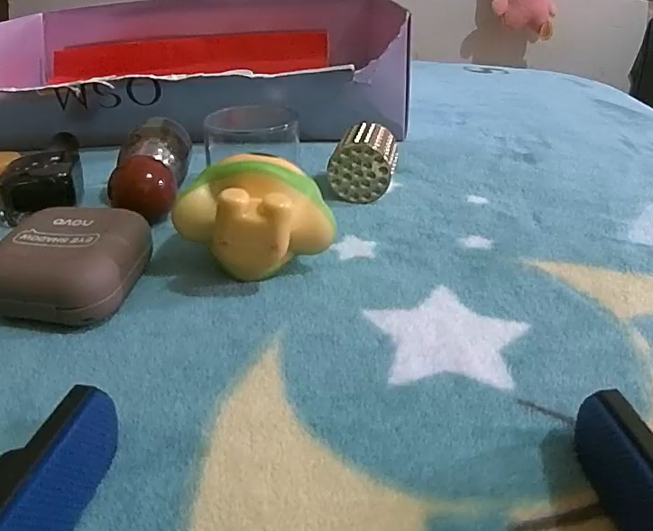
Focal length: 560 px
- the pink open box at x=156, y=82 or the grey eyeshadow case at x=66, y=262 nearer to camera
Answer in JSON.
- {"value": "grey eyeshadow case"}
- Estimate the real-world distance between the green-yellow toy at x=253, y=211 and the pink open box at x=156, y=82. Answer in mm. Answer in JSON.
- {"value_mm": 140}
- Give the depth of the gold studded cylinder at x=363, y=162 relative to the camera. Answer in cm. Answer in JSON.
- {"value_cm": 20.9}
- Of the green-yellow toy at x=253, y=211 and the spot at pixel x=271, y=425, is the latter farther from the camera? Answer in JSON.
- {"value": false}
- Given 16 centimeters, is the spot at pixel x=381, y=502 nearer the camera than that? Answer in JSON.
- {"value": true}
